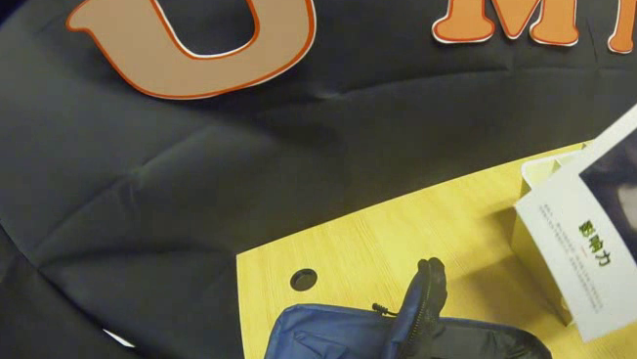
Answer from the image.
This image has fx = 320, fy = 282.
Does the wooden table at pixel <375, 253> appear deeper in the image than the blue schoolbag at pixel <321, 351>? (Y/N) Y
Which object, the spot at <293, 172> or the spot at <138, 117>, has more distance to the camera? the spot at <293, 172>
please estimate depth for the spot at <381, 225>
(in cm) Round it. about 66 centimetres
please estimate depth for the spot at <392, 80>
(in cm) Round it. about 48 centimetres
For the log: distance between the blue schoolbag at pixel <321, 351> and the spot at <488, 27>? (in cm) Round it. about 62 centimetres
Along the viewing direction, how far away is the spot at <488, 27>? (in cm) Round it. about 41 centimetres
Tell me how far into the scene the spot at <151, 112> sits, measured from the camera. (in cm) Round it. about 42 centimetres
